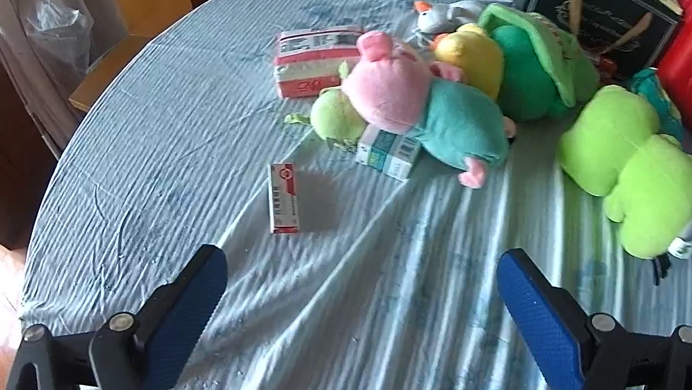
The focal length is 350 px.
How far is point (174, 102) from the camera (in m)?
0.430
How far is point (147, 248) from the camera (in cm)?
31.5
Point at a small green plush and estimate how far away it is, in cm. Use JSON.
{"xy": [332, 119], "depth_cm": 36.8}
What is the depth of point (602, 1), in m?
0.411
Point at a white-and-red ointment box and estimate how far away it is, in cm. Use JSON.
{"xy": [282, 186], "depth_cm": 34.6}
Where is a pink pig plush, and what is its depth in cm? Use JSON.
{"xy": [392, 89], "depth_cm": 32.0}
